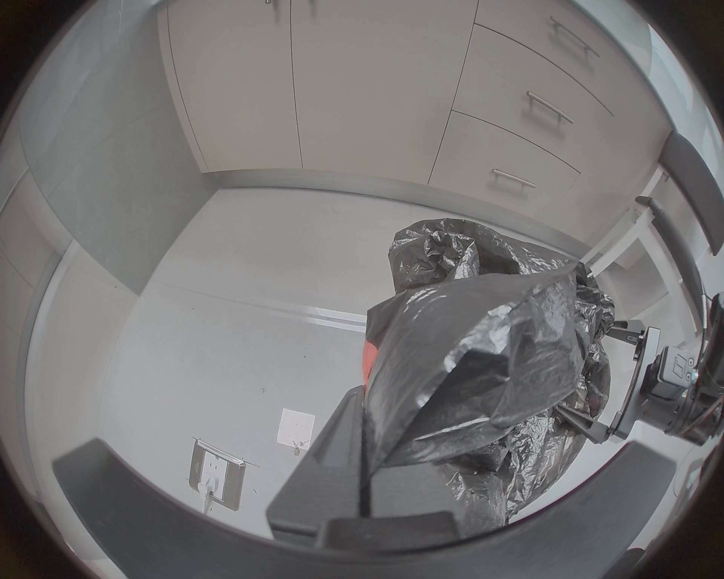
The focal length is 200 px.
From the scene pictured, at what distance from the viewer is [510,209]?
51.0cm

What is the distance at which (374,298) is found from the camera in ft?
1.46

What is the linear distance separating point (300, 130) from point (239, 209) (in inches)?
13.24

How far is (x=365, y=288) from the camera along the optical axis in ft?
1.50

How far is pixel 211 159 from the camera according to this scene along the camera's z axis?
47.3cm

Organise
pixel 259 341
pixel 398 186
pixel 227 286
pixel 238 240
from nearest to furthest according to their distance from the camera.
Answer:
pixel 259 341 → pixel 227 286 → pixel 238 240 → pixel 398 186

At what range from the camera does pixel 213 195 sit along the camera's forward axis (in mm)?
616

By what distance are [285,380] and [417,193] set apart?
648 mm

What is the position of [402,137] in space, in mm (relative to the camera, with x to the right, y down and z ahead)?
(102, -385, 409)

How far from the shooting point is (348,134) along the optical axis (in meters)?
0.42

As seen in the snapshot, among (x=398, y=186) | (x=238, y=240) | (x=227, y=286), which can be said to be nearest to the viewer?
(x=227, y=286)

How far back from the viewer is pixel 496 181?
0.45m

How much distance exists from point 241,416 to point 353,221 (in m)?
0.56

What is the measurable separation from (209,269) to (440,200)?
0.74 m

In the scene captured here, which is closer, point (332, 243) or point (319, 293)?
point (319, 293)

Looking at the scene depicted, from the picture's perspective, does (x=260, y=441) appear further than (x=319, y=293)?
No

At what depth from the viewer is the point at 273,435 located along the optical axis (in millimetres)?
284

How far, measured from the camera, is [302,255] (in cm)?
49.0

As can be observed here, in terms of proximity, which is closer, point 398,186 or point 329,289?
point 329,289

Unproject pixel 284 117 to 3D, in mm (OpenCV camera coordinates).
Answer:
(-203, -450, 381)

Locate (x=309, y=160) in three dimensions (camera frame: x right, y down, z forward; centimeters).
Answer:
(-15.5, -37.9, 49.3)

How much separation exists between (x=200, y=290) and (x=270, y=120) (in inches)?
19.19

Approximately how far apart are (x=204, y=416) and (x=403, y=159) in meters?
0.76
